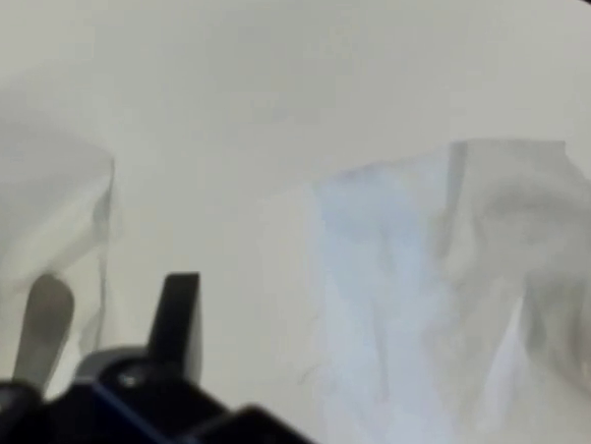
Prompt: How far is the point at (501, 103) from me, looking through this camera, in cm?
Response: 19.9

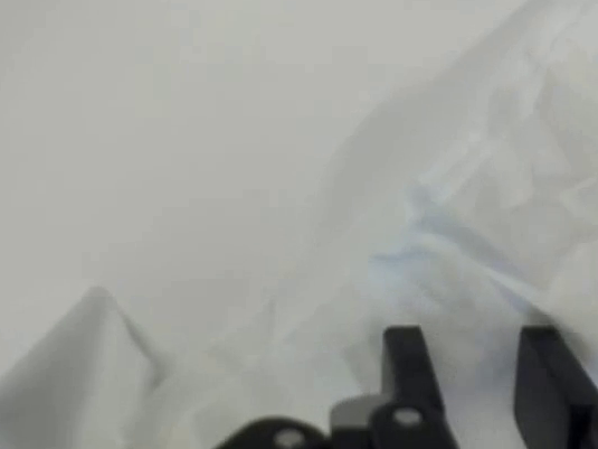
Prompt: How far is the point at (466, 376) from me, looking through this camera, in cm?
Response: 17.8

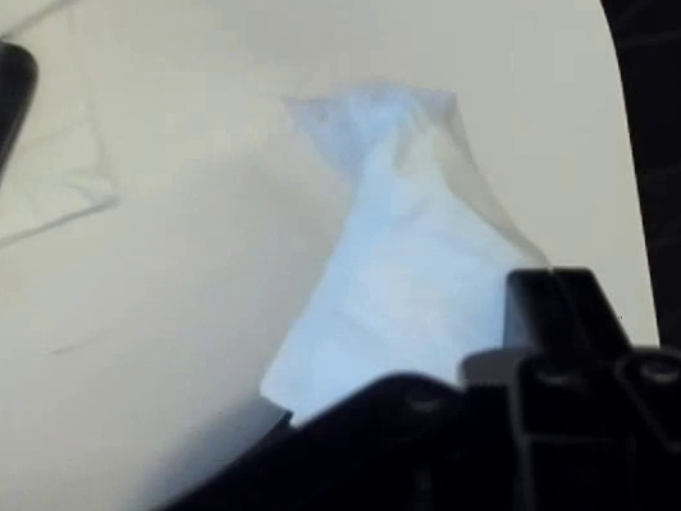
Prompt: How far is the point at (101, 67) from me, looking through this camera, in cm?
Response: 29.1

